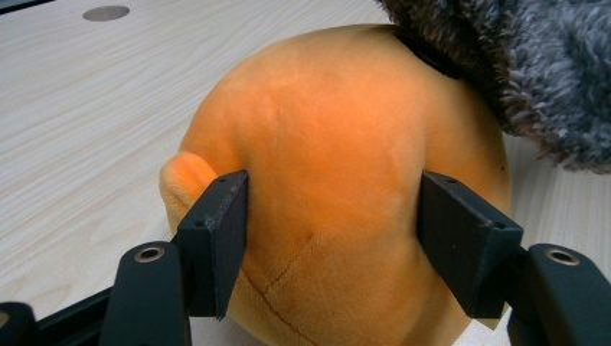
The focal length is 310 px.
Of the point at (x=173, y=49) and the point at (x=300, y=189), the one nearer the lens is the point at (x=300, y=189).
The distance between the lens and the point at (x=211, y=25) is 34.7 cm.
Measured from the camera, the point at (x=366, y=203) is 8.1 cm away.
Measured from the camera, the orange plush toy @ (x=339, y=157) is 8.2 cm away.
